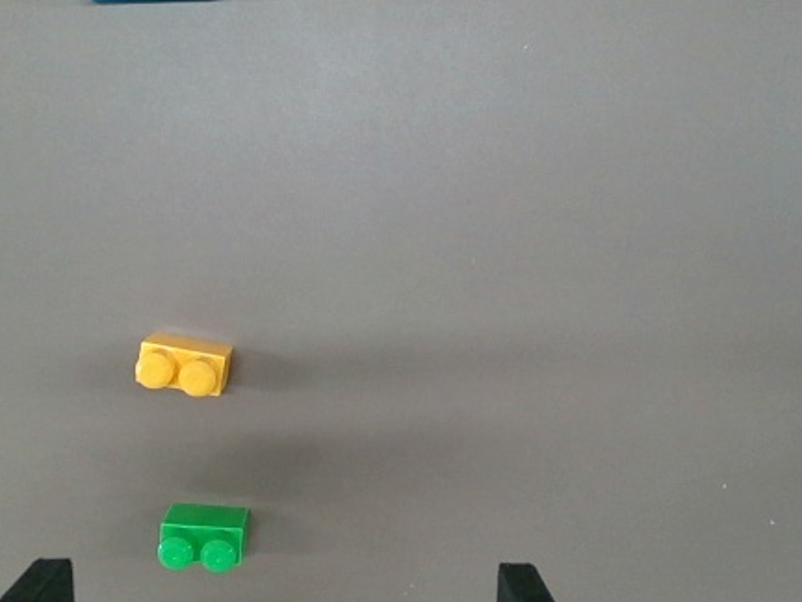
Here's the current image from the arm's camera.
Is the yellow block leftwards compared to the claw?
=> yes
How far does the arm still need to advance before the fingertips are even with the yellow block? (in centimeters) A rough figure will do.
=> 35 cm or so.
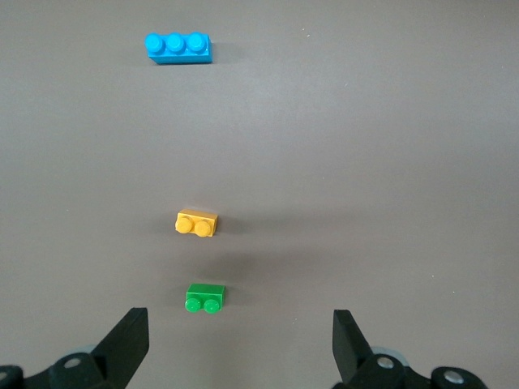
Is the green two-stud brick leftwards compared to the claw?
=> yes
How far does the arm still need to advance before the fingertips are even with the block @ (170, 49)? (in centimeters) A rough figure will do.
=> 33 cm or so.
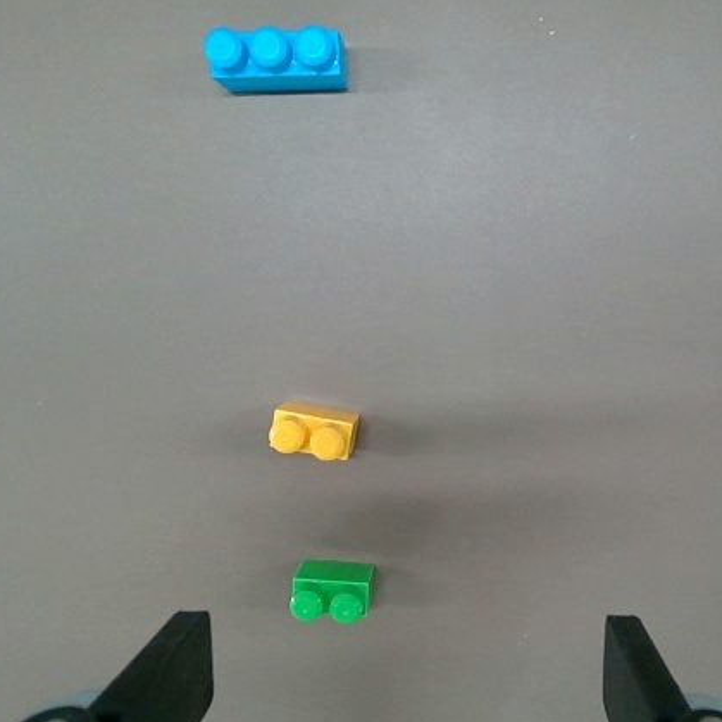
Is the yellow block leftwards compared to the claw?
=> yes
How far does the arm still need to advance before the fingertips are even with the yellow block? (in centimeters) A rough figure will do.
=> 36 cm or so.
